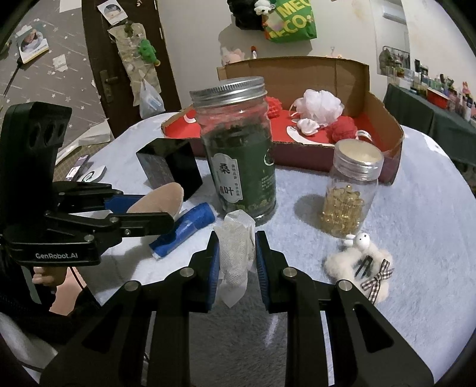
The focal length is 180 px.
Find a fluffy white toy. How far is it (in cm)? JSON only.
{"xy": [362, 264], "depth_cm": 10.9}
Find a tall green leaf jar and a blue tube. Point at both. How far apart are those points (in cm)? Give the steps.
Tall green leaf jar: at (241, 155), depth: about 12.8 cm
Blue tube: at (184, 230), depth: about 16.7 cm
Offset across the image: about 8.2 cm
Depth offset = 16.7 - 12.8 = 3.9 cm
Total distance = sqrt(offset across the image^2 + depth offset^2) = sqrt(8.2^2 + 3.9^2) = 9.1 cm
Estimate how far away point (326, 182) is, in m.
0.199
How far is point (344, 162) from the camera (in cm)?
11.1
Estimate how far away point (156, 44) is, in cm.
115.6
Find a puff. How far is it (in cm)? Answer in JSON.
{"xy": [160, 197], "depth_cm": 14.9}
